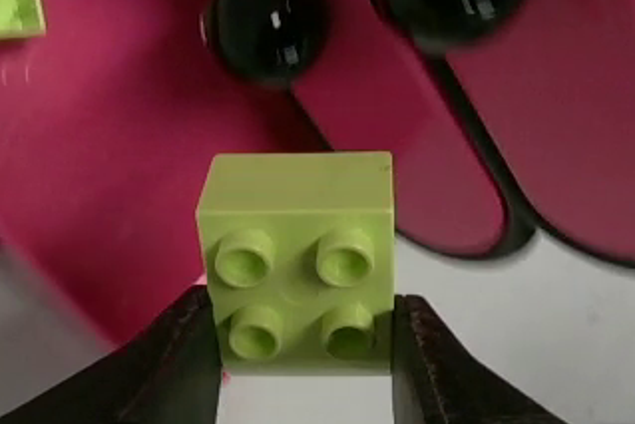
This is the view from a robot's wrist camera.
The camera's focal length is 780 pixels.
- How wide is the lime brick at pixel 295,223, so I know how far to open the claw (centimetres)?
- The breadth of the lime brick at pixel 295,223 is about 3.2 cm.
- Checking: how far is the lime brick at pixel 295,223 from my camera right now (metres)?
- The depth of the lime brick at pixel 295,223 is 0.129 m.
